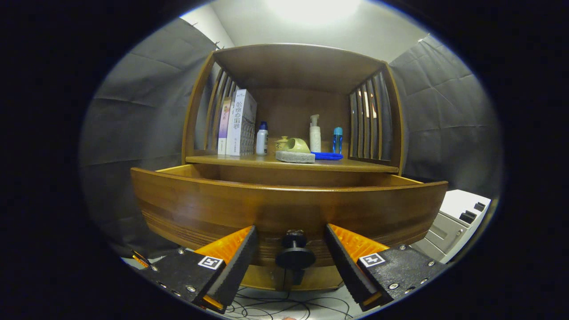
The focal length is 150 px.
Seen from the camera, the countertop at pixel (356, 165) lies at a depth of 12 in.
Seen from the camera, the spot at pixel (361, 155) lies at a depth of 20 in.
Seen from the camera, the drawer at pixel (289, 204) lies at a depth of 5 in.
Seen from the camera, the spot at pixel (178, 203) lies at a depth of 6 in.
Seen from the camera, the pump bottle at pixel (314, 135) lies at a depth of 21 in.
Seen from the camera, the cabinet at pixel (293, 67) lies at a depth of 16 in.
